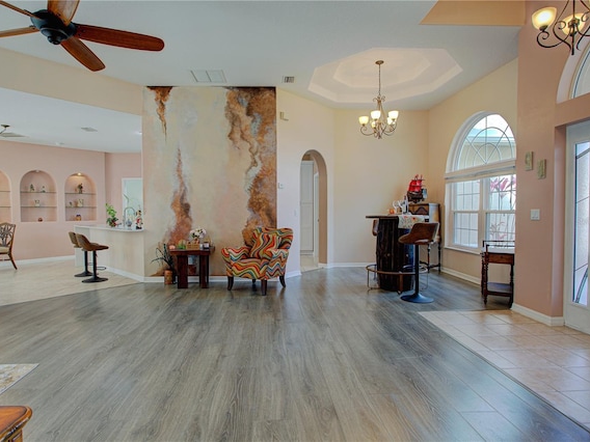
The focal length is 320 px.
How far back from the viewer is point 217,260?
18.0ft

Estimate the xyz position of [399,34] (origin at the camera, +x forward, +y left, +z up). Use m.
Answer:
(3.84, -1.23, 2.22)

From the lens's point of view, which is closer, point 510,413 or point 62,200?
point 510,413

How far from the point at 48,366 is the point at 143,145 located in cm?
382

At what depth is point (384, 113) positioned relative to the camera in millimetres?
6684

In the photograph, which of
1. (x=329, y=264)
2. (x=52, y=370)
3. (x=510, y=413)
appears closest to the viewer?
(x=510, y=413)

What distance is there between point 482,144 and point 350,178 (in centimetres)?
241

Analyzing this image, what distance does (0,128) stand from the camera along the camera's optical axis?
594 cm

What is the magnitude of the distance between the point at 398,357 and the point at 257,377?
1.20m

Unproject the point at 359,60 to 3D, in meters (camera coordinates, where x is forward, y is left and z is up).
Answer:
(5.22, -1.04, 2.61)

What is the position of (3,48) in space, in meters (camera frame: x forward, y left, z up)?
(3.94, 3.77, 2.24)

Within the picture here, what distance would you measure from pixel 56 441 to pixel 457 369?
2678 mm

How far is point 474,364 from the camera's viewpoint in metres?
2.60

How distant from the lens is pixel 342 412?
77.7 inches

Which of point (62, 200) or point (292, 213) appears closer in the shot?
point (292, 213)

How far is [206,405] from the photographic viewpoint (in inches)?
79.4

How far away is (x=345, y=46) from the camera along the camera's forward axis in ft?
13.4

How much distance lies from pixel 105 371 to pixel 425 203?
5598mm

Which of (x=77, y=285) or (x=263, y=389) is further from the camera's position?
(x=77, y=285)

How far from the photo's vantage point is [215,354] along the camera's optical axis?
2719 millimetres

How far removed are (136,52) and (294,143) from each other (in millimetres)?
2848

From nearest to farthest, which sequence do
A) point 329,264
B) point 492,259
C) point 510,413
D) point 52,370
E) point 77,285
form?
point 510,413, point 52,370, point 492,259, point 77,285, point 329,264

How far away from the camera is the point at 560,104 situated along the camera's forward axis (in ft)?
11.0
